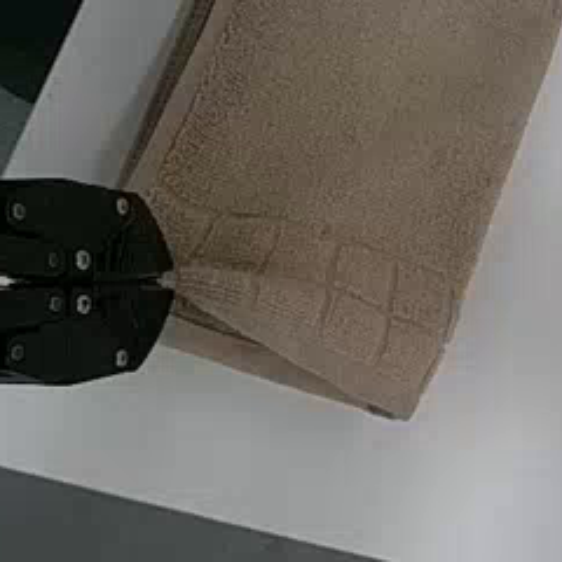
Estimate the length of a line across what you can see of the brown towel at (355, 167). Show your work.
Actual span ≈ 16.3 cm
Opposite edges: (169, 100), (490, 216)
Span in the image = √((490 − 169)² + (216 − 100)²) = 341 px
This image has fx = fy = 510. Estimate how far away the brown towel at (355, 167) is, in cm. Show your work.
Distance from the camera = focal length × actual span / span in the image = 510 × 16.3 / 341 = 24.4 cm
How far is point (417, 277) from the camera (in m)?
0.247
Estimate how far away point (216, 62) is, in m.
0.219
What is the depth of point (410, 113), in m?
0.248
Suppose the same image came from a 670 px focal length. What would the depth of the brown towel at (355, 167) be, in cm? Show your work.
Distance from the camera = focal length × actual span / span in the image = 670 × 16.3 / 341 = 32.0 cm
